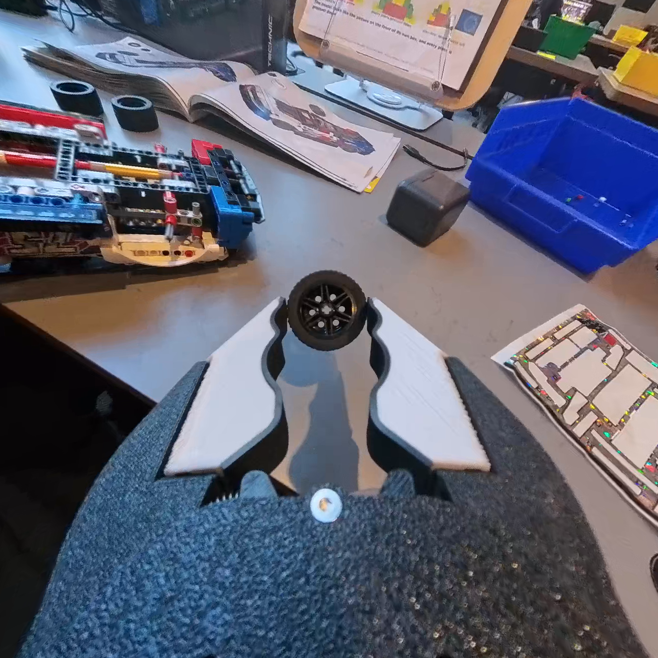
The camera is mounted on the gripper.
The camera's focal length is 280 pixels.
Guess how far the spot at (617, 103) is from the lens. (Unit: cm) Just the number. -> 126.1
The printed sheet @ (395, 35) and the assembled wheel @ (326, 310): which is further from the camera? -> printed sheet
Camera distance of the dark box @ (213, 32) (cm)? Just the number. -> 46.2
